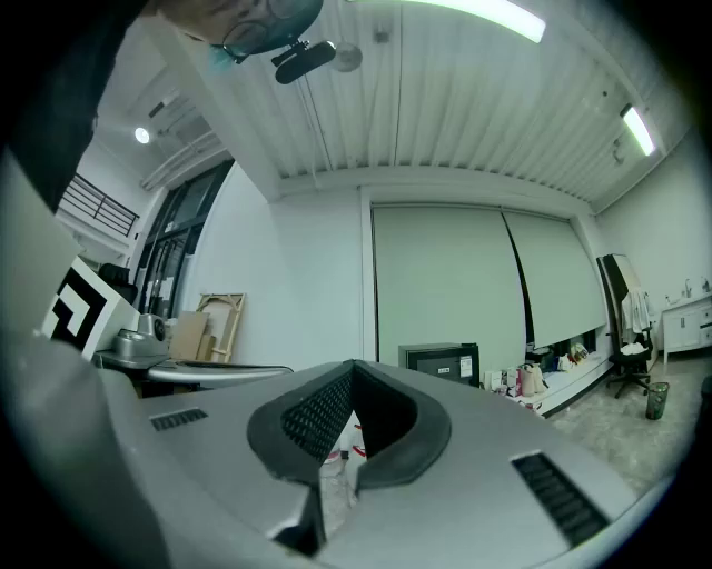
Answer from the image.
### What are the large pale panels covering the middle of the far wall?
They are window blinds.

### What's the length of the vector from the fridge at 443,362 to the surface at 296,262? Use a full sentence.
The distance separating the fridge at 443,362 and the surface at 296,262 is roughly 1.53 metres.

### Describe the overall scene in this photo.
This is a wide, fisheye view of a white indoor room with a ribbed ceiling, bright lights and large pale blinds. A grey gripper with dark padded jaws fills the lower part of the view, and part of a person's face with glasses shows at the top. Around the room are various items on a low ledge, an office chair and a white cabinet.

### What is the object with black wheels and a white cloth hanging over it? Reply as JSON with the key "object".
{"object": "office chair"}

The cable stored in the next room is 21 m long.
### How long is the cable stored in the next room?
21 m

